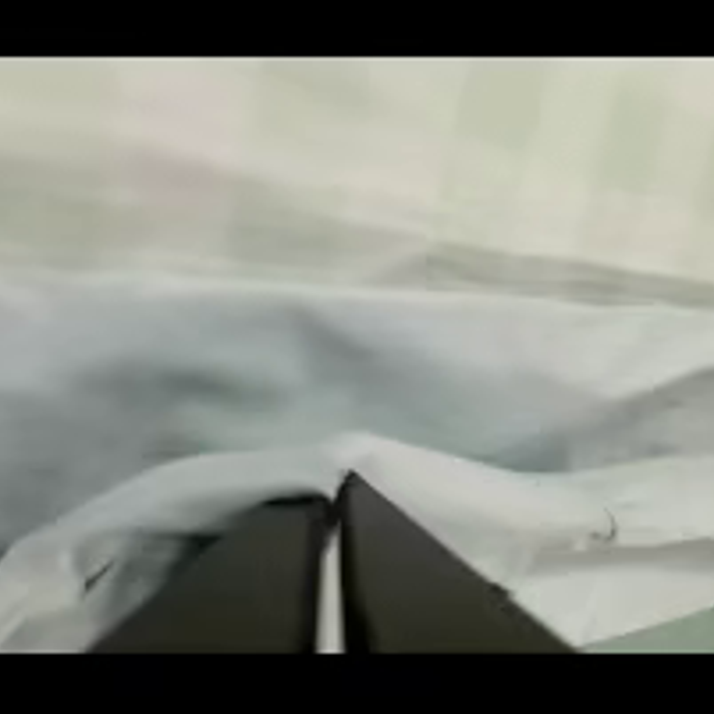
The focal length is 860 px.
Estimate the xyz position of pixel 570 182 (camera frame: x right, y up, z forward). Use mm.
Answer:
(82, 67, 332)

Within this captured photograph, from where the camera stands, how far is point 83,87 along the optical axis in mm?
211

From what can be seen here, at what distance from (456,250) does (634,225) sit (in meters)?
0.104

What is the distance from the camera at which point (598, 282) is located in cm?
36.1

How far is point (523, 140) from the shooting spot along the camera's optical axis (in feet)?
1.017

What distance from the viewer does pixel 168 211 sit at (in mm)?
234

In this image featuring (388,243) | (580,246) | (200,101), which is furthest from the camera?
(580,246)

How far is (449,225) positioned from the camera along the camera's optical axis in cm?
30.0

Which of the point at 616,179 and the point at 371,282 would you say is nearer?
the point at 371,282

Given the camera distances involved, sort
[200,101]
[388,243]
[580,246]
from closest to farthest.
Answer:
[200,101] → [388,243] → [580,246]

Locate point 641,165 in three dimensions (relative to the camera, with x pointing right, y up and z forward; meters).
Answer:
(0.117, 0.079, 0.356)

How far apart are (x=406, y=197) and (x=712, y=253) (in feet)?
0.649

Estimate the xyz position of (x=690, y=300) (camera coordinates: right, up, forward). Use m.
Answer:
(0.158, 0.027, 0.407)

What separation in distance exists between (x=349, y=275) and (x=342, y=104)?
5.3 cm

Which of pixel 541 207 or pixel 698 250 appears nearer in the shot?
pixel 541 207

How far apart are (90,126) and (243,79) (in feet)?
0.150

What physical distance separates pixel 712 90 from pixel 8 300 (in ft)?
0.997

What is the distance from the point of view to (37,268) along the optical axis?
216 millimetres

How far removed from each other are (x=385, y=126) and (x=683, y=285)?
198mm

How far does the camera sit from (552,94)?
0.311 m

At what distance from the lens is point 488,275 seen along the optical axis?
0.318 m

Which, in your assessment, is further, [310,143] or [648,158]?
[648,158]

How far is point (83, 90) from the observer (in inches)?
8.31
